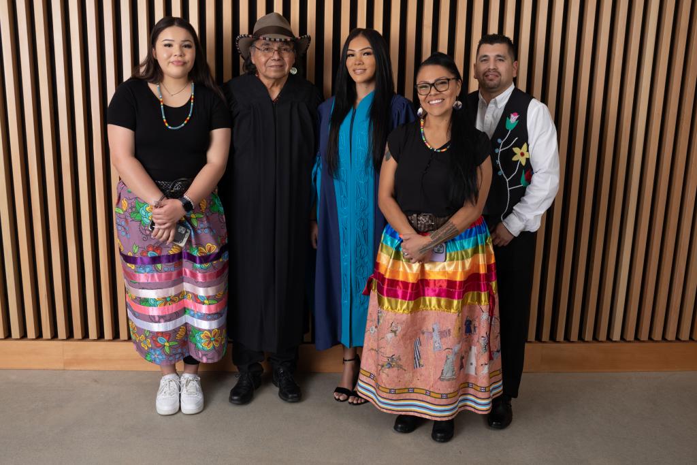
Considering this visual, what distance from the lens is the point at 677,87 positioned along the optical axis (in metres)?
3.10

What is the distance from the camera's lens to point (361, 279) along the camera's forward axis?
2.80 meters

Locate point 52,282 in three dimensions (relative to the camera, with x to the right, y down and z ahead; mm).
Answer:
(-1679, 286, 3295)

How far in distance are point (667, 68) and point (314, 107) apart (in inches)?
76.1

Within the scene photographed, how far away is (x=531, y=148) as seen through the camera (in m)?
2.51

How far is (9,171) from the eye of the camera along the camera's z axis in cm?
307

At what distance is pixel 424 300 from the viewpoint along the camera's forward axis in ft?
8.02

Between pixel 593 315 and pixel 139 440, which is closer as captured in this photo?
pixel 139 440

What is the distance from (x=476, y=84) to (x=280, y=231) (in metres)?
1.31

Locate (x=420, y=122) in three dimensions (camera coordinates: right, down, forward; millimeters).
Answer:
(303, -462, 2430)

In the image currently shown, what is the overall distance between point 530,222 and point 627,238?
41.6 inches

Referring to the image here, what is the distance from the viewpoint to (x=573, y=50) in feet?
9.98

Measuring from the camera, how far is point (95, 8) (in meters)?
2.93

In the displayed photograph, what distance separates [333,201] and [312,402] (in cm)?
102

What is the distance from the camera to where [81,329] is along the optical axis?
3248 millimetres

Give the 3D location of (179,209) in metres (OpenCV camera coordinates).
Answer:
(-0.73, -0.10, 2.51)

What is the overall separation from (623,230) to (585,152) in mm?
499

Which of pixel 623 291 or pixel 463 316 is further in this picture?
pixel 623 291

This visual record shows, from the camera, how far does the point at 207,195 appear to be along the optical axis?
2.62 metres

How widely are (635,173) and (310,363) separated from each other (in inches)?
82.0
